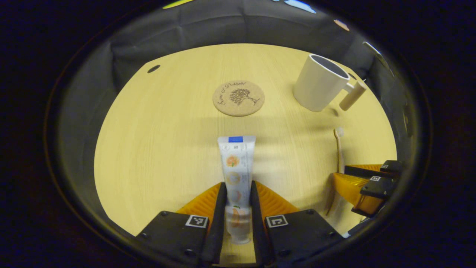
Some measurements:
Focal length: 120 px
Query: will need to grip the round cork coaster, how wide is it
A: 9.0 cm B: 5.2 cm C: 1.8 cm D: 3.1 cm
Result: A
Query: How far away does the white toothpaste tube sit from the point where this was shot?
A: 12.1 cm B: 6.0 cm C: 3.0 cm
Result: A
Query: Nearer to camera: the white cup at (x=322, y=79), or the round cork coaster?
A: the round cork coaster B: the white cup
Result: B
